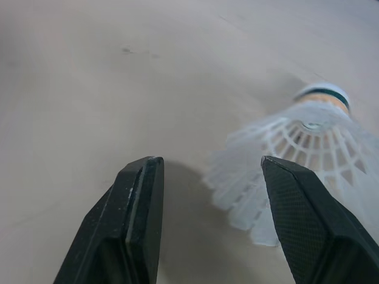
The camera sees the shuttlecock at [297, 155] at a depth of 13.1cm.
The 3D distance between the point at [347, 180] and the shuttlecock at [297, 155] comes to 2.8cm.
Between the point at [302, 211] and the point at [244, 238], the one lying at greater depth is the point at [244, 238].
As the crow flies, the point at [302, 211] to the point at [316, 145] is 7.7cm.
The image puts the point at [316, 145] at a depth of 13.1cm.
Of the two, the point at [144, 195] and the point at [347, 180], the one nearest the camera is the point at [144, 195].
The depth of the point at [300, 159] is 13.0cm.
